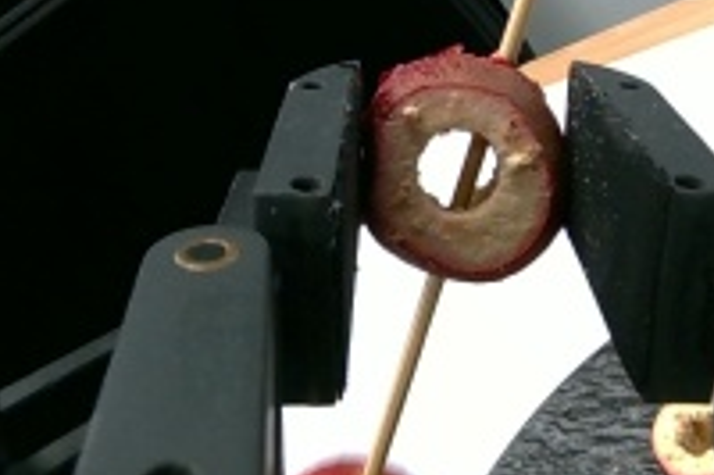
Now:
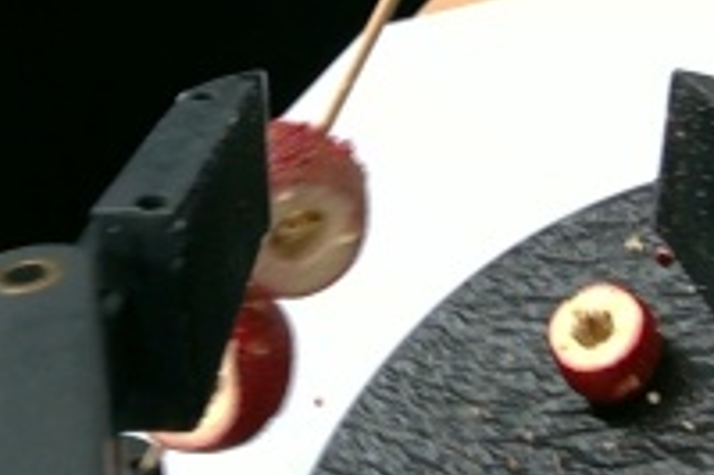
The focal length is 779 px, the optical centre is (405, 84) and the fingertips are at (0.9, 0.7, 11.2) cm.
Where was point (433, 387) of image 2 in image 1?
out of view
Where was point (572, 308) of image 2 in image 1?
[674, 411]
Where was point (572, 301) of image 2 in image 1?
[673, 405]
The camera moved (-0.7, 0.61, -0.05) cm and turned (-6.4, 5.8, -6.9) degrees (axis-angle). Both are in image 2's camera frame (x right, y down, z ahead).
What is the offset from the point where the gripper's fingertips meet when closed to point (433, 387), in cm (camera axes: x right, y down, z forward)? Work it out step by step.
Match in image 1: out of view, so can't triangulate
Depth by eye ~ 23.4 cm
Right of the camera = (x - centre x) * depth / focal length = (433 - 405) * 23.4 / 779 = 0.8 cm
Down from the camera = (y - centre y) * depth / focal length = (387 - 84) * 23.4 / 779 = 9.1 cm
Offset = (right, down, depth) - fingertips = (0.8, 9.1, 23.4) - (0.9, 0.7, 11.2) = (-0.1, 8.4, 12.2) cm
Would closing now pinch that exact spot? no
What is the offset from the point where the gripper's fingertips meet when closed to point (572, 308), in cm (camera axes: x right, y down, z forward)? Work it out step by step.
Match in image 1: (674, 411)
Lens distortion: small
Corrected for the turn = (674, 411) rotated by (6.4, -5.8, 6.9) degrees = (547, 329)
Parallax in x = 547 - 572 = -25 px
Pixels from centre = 547 - 405 = 142 px
Depth = (focal length * move right - pixels from centre * move ahead) / parallax = (779 * (-0.7) - 142 * (-0.05)) / (-25) = (-545.3 - (-7.1)) / (-25) = -538.2 / (-25) = 21.5 cm
Right of the camera = (x - centre x) * depth / focal length = (572 - 405) * 21.5 / 779 = 4.6 cm
Down from the camera = (y - centre y) * depth / focal length = (308 - 84) * 21.5 / 779 = 6.2 cm
Offset = (right, down, depth) - fingertips = (4.6, 6.2, 21.5) - (0.9, 0.7, 11.2) = (3.7, 5.5, 10.3) cm
Would closing now pinch that exact spot? no
